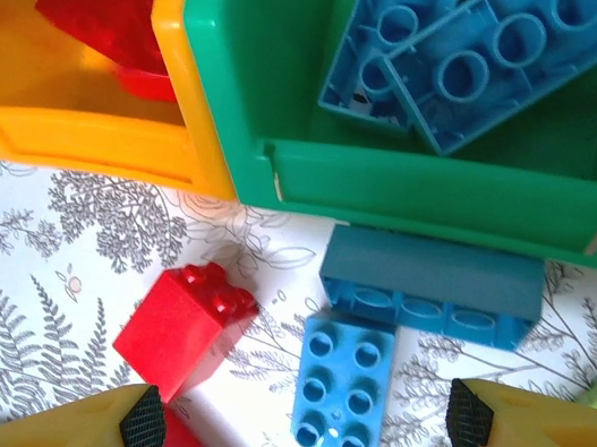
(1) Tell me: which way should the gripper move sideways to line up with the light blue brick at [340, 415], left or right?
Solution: Right.
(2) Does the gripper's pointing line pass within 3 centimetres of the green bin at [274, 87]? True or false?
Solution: False.
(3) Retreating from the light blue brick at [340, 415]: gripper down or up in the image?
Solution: Up.
